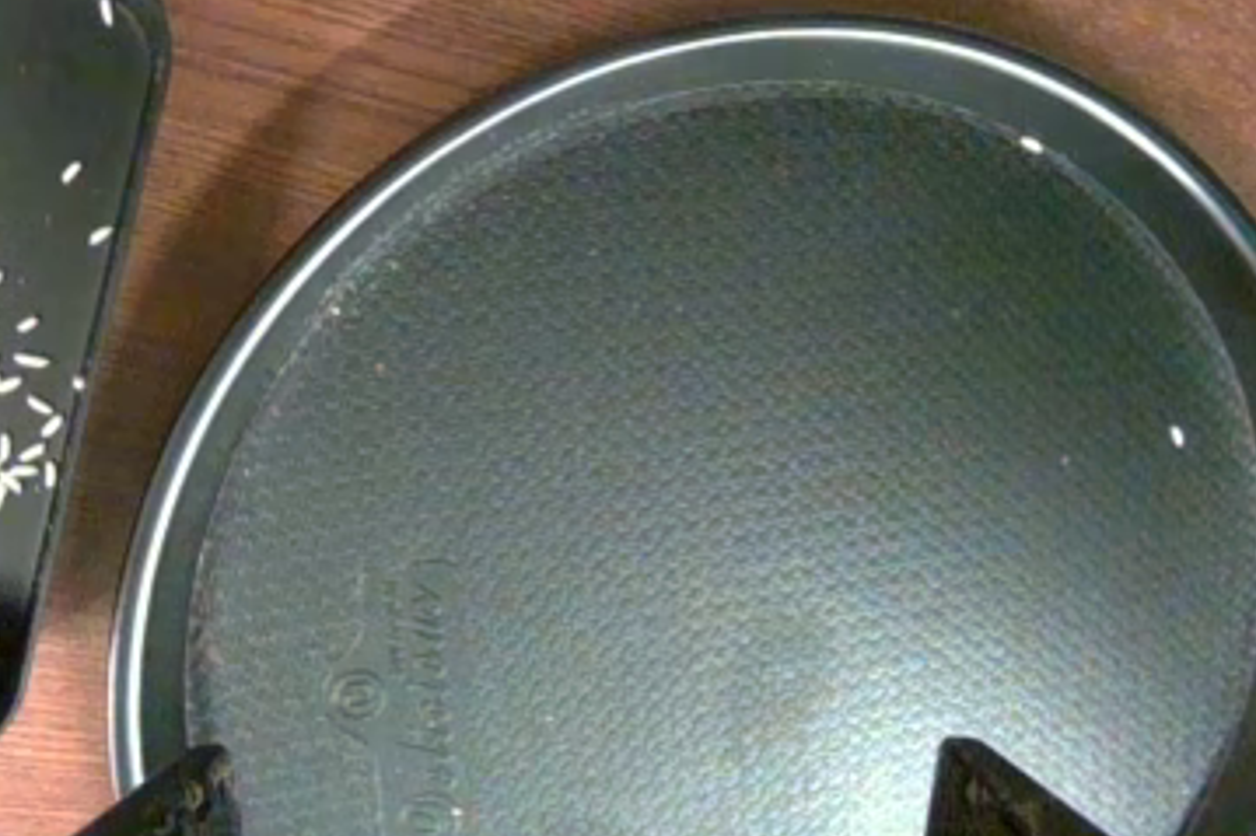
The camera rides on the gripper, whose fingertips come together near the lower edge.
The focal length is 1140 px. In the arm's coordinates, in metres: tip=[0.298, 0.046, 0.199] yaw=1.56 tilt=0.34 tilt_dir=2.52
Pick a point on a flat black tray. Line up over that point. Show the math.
Flat black tray: pixel (1, 50)
Spot straight below the gripper: (430, 396)
Offset right in the image ≈ -0.096 m
Offset up in the image ≈ 0.082 m
Image right, in the arm's axes = (cos(yaw), sin(yaw)) = (cos(1.56), sin(1.56)) = (0.011, 1.000)
Image up, in the arm's axes = (-sin(yaw), cos(yaw)) = (-1.000, 0.011)
Move = offset right × image right + offset up × image up = -0.096 × (0.011, 1.000) + 0.082 × (-1.000, 0.011) = (-0.083, -0.095) m
New position = tip + move = (0.298, 0.046) + (-0.083, -0.095) = (0.215, -0.049) m
Length of the move = √((-0.083)² + (-0.095)²) = 0.126 m
Lined up already (within 0.02 m)? 0.126 ≥ 0.02, so no
